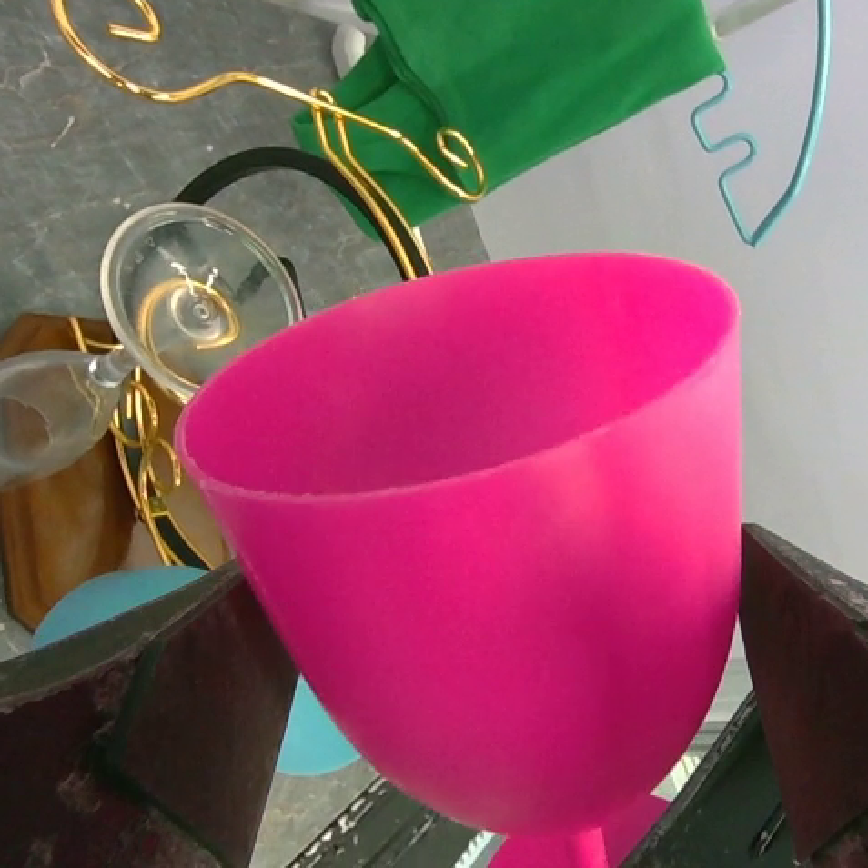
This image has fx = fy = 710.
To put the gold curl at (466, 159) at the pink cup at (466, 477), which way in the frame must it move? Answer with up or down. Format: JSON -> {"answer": "down"}
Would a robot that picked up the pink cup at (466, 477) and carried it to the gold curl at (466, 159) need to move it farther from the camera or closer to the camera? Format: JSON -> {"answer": "farther"}
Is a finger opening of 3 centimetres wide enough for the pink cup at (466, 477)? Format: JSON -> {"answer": false}
